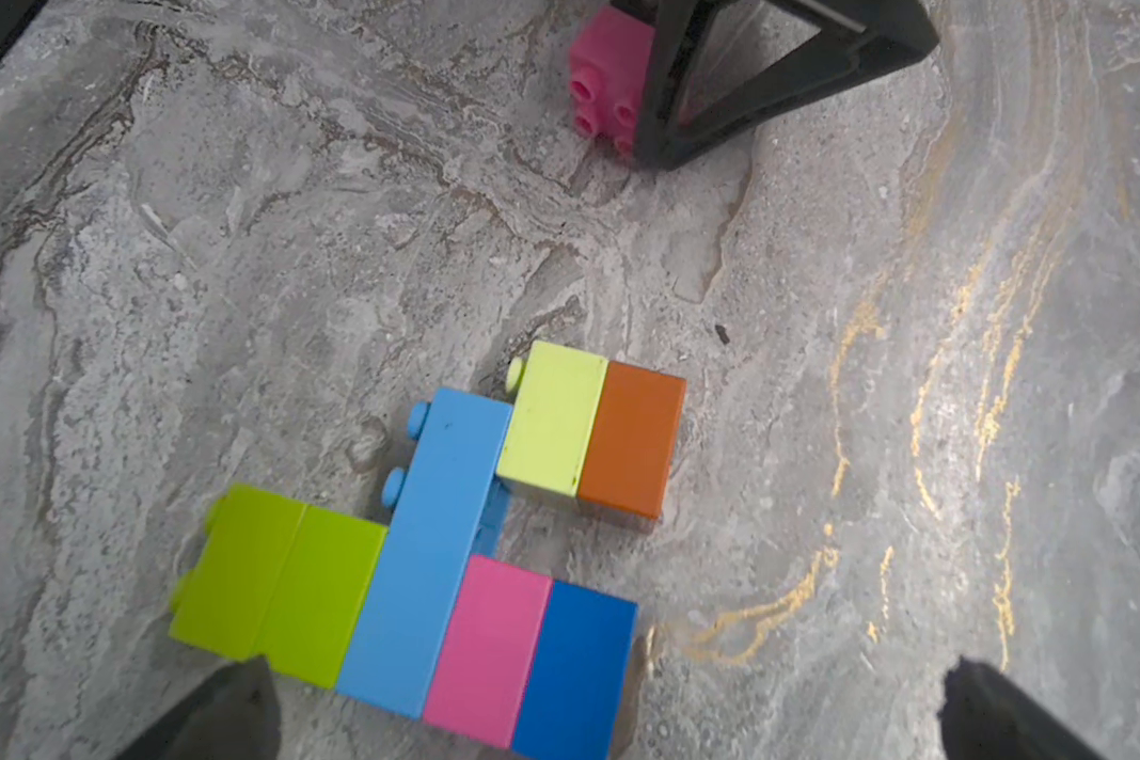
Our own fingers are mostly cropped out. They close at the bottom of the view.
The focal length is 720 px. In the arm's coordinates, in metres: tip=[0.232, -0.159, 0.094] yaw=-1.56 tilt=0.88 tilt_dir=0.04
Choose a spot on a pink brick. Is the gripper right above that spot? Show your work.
Pink brick: pixel (499, 611)
Where the gripper would land: (619, 683)
Gap right in the image ≈ -0.026 m
Gap up in the image ≈ 0.013 m
Image right, in the arm's axes = (cos(yaw), sin(yaw)) = (cos(-1.56), sin(-1.56)) = (0.011, -1.000)
Image up, in the arm's axes = (-sin(yaw), cos(yaw)) = (1.000, 0.011)
Move = gap right × image right + gap up × image up = -0.026 × (0.011, -1.000) + 0.013 × (1.000, 0.011) = (0.013, 0.026) m
Goal = tip + move = (0.232, -0.159) + (0.013, 0.026) = (0.245, -0.133) m
Length of the move = √(0.013² + 0.026²) = 0.029 m
Lined up (within 0.02 m)? 0.029 ≥ 0.02, so no
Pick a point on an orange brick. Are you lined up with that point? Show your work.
Orange brick: pixel (634, 437)
Where the gripper would land: (619, 683)
Gap right in the image ≈ 0.004 m
Gap up in the image ≈ 0.048 m
Image right, in the arm's axes = (cos(yaw), sin(yaw)) = (cos(-1.56), sin(-1.56)) = (0.011, -1.000)
Image up, in the arm's axes = (-sin(yaw), cos(yaw)) = (1.000, 0.011)
Move = gap right × image right + gap up × image up = 0.004 × (0.011, -1.000) + 0.048 × (1.000, 0.011) = (0.048, -0.003) m
Goal = tip + move = (0.232, -0.159) + (0.048, -0.003) = (0.280, -0.162) m
Length of the move = √(0.048² + (-0.003)²) = 0.048 m
Lined up (within 0.02 m)? 0.048 ≥ 0.02, so no
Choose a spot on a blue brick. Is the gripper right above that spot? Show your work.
Blue brick: pixel (392, 660)
Where the gripper would land: (619, 683)
Gap right in the image ≈ -0.048 m
Gap up in the image ≈ 0.005 m
Image right, in the arm's axes = (cos(yaw), sin(yaw)) = (cos(-1.56), sin(-1.56)) = (0.011, -1.000)
Image up, in the arm's axes = (-sin(yaw), cos(yaw)) = (1.000, 0.011)
Move = gap right × image right + gap up × image up = -0.048 × (0.011, -1.000) + 0.005 × (1.000, 0.011) = (0.004, 0.048) m
Goal = tip + move = (0.232, -0.159) + (0.004, 0.048) = (0.236, -0.111) m
Length of the move = √(0.004² + 0.048²) = 0.048 m
Lined up (within 0.02 m)? 0.048 ≥ 0.02, so no
